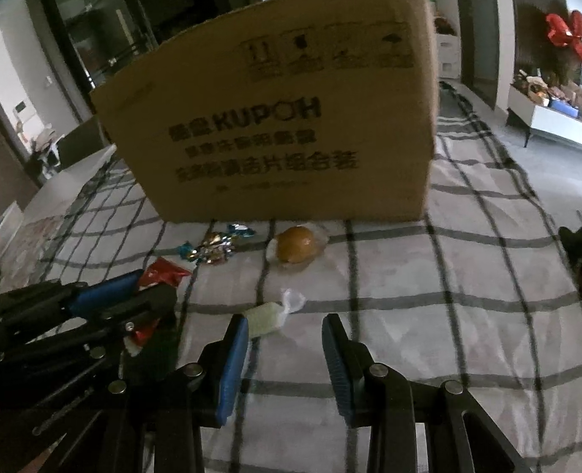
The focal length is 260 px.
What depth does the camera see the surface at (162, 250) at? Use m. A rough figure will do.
0.22 metres

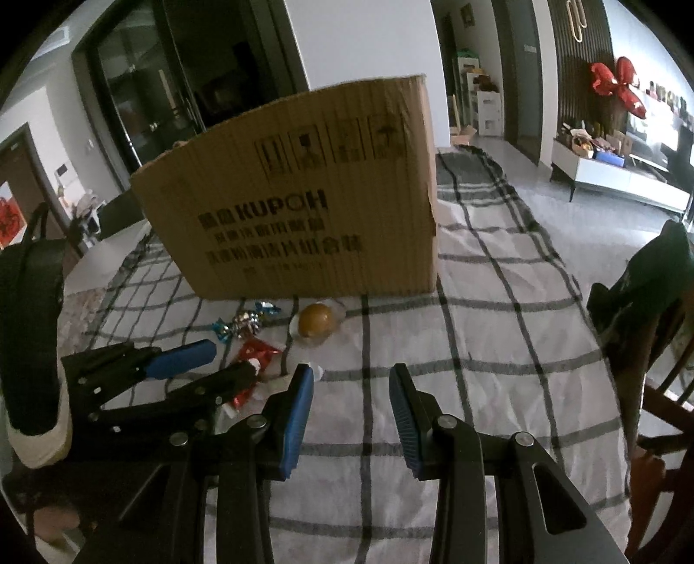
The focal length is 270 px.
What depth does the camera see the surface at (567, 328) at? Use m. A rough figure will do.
0.15 metres

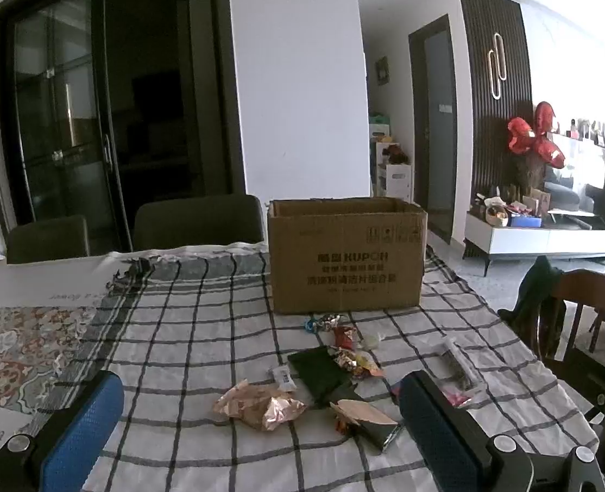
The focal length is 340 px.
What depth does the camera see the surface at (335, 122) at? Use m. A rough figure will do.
1.47 metres

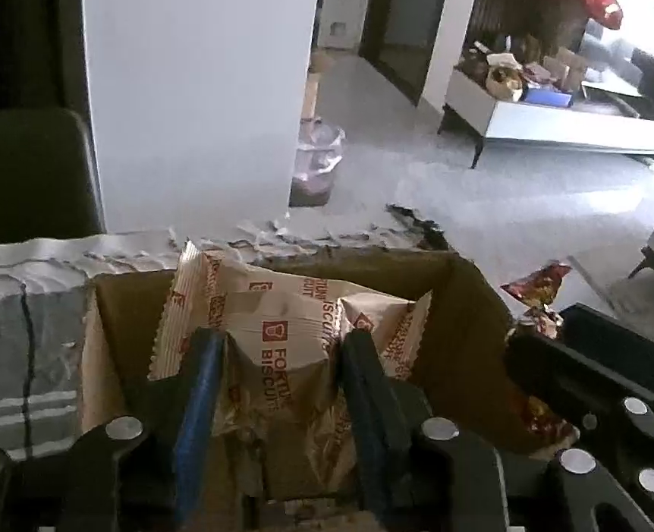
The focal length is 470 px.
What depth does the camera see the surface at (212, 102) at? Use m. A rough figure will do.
1.17 metres

